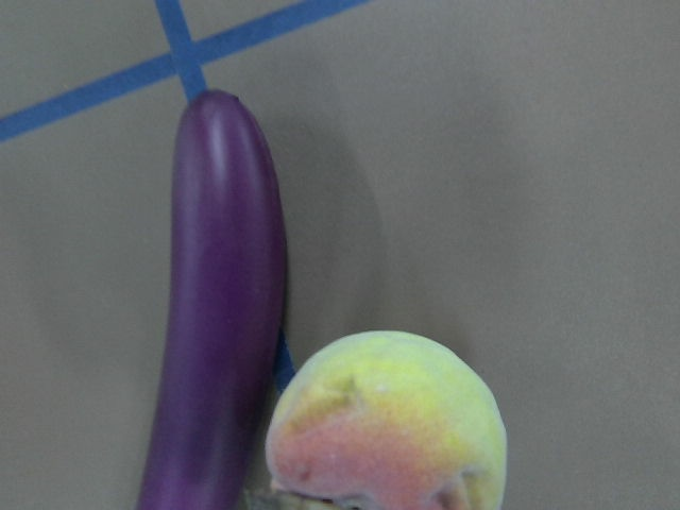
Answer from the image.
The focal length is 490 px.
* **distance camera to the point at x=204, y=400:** 6.7 inches
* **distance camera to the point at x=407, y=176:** 7.6 inches
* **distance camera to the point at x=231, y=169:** 6.7 inches
